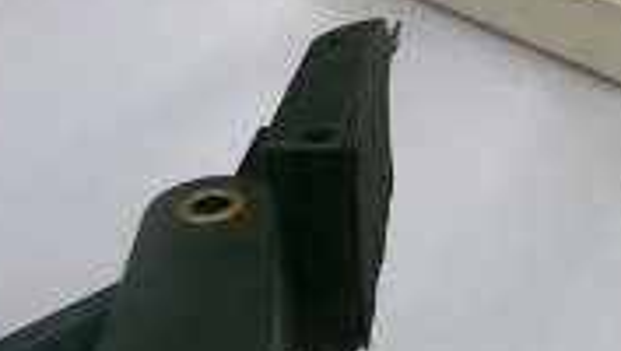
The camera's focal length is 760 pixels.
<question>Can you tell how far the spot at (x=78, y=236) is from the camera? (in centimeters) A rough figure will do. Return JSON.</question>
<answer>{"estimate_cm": 30}</answer>
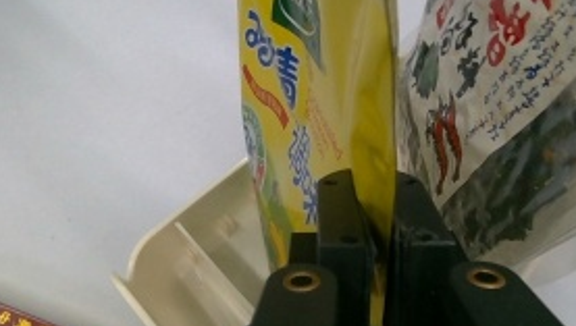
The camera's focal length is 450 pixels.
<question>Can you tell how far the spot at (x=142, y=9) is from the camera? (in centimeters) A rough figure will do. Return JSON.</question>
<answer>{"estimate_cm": 38}</answer>
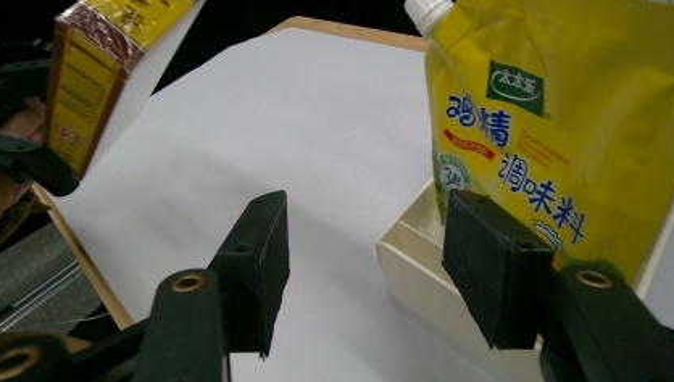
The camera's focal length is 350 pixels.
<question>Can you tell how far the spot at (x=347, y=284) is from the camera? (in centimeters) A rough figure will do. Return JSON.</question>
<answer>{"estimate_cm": 30}</answer>
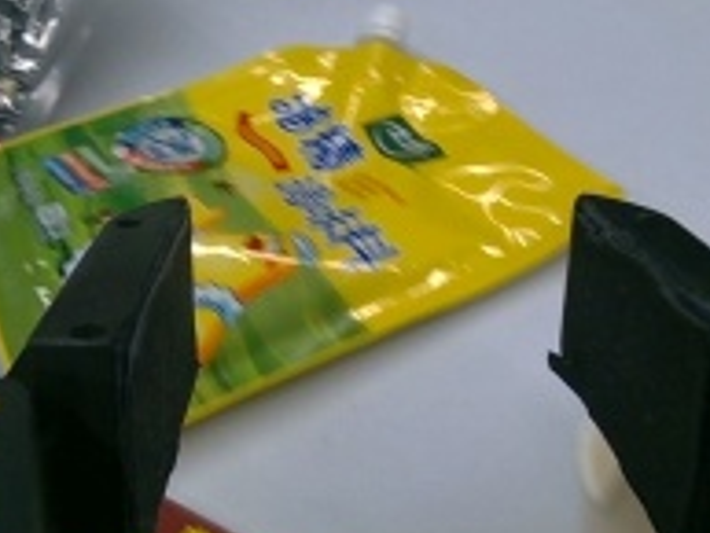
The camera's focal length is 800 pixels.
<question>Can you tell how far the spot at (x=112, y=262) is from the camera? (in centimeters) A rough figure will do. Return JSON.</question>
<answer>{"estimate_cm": 8}</answer>
